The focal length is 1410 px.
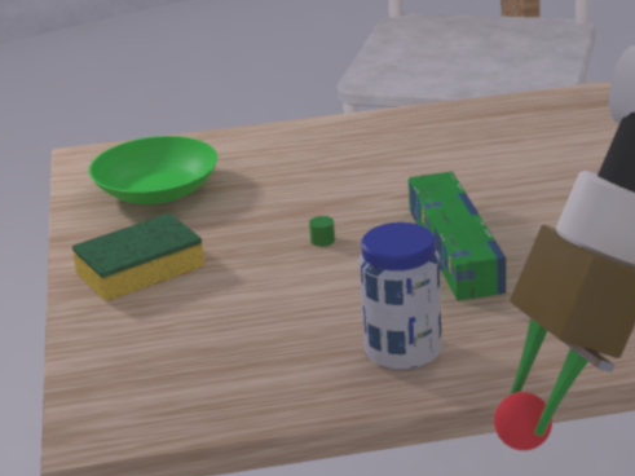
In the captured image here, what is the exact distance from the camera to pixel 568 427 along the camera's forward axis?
7.816 feet

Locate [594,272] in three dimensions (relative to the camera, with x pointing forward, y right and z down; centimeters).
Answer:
(92.7, 18.3, 2.3)

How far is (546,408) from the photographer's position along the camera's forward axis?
38.10 inches

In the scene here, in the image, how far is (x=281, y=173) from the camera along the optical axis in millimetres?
1609

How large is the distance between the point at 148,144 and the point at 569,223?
0.78 metres

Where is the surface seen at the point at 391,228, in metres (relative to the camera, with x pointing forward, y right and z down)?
(1.232, 0.064, -0.008)

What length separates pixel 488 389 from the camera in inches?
47.69

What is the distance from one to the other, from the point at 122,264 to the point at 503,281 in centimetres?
37.0

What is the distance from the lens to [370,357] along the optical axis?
1253 millimetres

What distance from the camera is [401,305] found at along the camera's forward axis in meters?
1.21

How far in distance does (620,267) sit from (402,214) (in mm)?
585

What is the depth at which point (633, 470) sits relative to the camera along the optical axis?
2271mm

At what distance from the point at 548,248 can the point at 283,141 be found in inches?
29.39

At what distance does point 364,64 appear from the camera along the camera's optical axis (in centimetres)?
265.5

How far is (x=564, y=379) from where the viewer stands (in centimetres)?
95.8

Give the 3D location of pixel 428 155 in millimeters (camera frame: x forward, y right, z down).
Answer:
(1625, 128, -95)
